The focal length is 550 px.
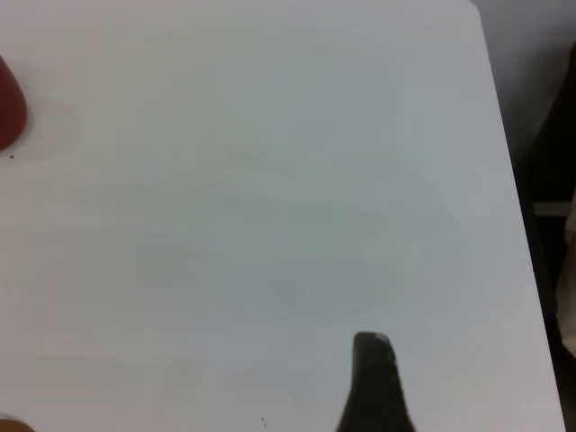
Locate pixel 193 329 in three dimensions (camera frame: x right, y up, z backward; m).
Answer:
(-0.073, -0.089, -0.444)

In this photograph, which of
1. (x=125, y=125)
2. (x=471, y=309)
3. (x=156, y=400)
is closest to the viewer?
(x=156, y=400)

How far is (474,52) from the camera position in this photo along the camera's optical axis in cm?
64.0

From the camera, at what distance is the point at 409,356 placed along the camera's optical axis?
0.45m

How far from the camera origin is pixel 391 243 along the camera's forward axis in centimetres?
50.2

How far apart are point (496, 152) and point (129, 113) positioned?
1.230 feet

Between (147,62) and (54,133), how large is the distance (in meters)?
0.13

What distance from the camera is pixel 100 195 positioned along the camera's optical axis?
0.50m

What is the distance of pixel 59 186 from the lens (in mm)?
500

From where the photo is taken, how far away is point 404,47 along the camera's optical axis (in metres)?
0.63

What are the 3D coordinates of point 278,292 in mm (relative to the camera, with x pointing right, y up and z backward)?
(-4, -62, -467)

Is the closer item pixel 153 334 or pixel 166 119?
pixel 153 334

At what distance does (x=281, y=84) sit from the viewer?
589 millimetres

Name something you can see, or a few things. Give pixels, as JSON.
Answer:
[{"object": "red cup", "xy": [8, 103]}]

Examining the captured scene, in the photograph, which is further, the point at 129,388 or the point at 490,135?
the point at 490,135

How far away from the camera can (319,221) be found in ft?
1.66

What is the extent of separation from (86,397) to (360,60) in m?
0.44

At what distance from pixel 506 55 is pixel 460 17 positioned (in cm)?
20.7
